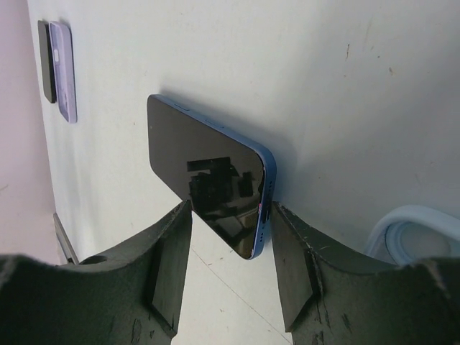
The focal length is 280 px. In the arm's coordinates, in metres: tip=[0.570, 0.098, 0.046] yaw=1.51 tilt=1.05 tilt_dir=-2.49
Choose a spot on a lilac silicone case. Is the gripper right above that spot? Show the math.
Lilac silicone case: pixel (60, 31)
Spot straight below the gripper: (246, 202)
Offset right in the image ≈ -0.385 m
Offset up in the image ≈ 0.181 m
Image right, in the arm's axes = (cos(yaw), sin(yaw)) = (cos(1.51), sin(1.51)) = (0.061, 0.998)
Image up, in the arm's axes = (-sin(yaw), cos(yaw)) = (-0.998, 0.061)
Move = offset right × image right + offset up × image up = -0.385 × (0.061, 0.998) + 0.181 × (-0.998, 0.061) = (-0.204, -0.373) m
Target = tip + move = (0.570, 0.098) + (-0.204, -0.373) = (0.366, -0.275) m
Distance to move = √((-0.204)² + (-0.373)²) = 0.425 m
Lined up (within 0.02 m)? 0.425 ≥ 0.02, so no
